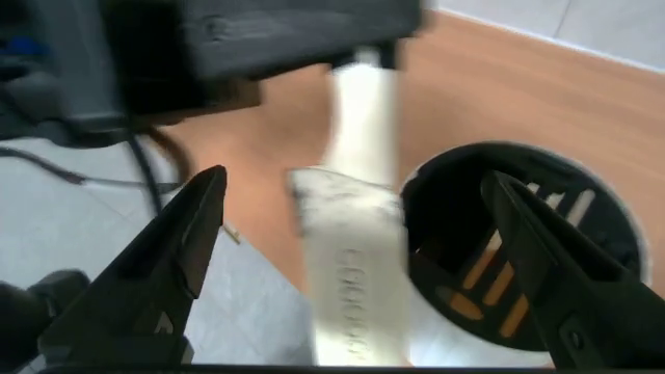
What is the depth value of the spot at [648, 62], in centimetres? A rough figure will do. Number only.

51

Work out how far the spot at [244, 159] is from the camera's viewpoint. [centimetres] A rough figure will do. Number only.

59

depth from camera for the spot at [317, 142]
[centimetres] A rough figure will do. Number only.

58

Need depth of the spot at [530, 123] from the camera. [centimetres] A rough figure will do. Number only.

53

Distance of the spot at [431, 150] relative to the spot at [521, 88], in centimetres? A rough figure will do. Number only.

21

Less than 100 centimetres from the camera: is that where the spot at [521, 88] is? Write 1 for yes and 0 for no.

1

